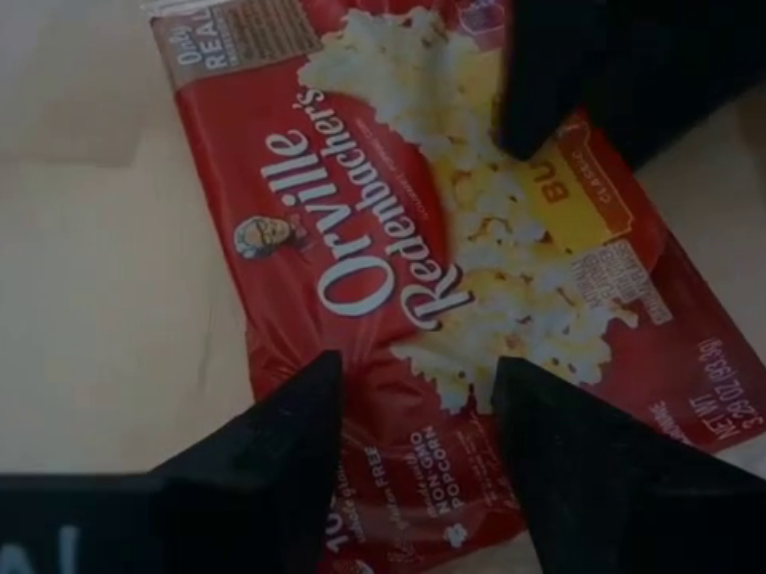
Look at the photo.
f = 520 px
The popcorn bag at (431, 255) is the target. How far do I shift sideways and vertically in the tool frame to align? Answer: Right 0.001 m and up 0.025 m.
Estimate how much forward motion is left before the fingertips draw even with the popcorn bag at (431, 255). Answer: 0.008 m.
